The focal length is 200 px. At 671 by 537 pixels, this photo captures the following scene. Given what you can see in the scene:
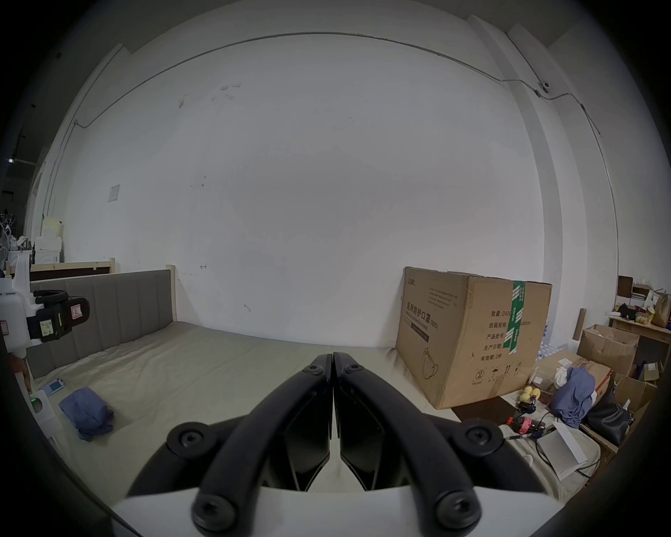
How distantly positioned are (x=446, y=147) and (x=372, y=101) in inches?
23.93

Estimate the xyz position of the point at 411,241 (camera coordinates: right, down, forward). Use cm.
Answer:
(45.0, -16.0, 113.8)

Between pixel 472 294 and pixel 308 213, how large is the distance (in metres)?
0.921

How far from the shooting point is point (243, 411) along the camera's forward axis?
19.49 inches

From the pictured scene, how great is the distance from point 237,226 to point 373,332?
104.8 centimetres

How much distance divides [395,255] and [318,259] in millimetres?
445

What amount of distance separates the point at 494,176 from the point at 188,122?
245.4 centimetres

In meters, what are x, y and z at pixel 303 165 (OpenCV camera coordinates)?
(-0.193, -0.622, 1.111)

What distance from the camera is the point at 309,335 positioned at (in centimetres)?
115.5

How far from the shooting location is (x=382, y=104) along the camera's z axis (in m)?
1.089

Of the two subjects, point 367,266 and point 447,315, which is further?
point 367,266

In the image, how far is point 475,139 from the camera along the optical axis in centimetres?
109.6

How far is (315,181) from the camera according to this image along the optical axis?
1.117 m

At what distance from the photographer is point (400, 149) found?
1.107 metres

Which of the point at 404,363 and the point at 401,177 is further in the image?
the point at 401,177

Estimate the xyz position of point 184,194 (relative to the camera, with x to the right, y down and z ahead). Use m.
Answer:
(-1.056, -0.518, 1.096)

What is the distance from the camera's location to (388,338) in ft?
3.820

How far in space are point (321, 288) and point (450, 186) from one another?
3.482 feet

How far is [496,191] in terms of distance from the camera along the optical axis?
111.9cm

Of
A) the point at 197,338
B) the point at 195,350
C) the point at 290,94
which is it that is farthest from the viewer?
the point at 290,94

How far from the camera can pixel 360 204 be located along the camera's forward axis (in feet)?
3.691

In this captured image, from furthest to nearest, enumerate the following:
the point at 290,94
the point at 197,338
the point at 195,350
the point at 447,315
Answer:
1. the point at 290,94
2. the point at 197,338
3. the point at 195,350
4. the point at 447,315
